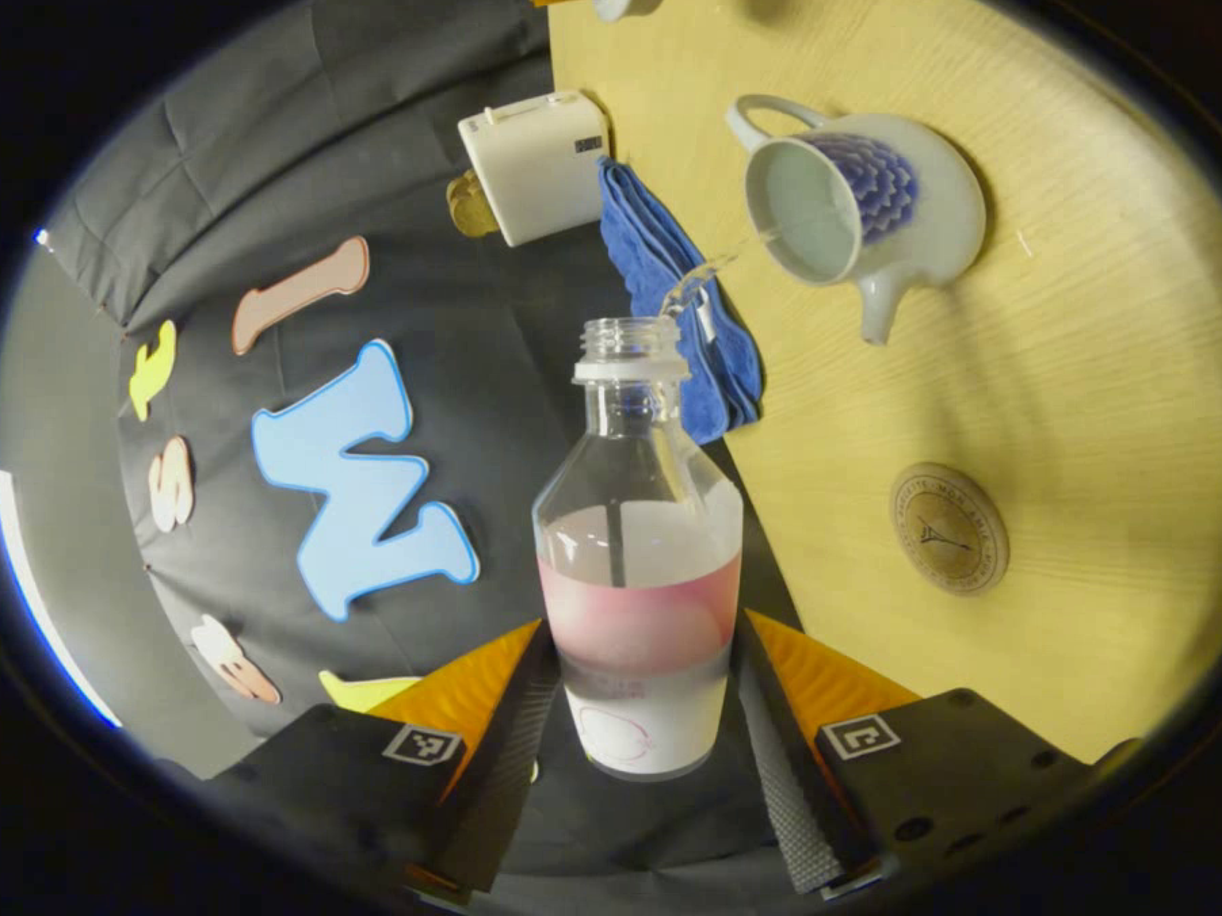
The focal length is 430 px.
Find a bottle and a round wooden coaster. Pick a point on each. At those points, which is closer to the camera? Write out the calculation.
Bottle: at (638, 507), depth ≈ 9.7 cm
Round wooden coaster: at (951, 534), depth ≈ 19.7 cm
Compare the depths: 9.7 < 19.7
Answer: bottle
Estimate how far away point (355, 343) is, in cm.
49.5
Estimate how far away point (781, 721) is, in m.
0.072
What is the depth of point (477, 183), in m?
0.418
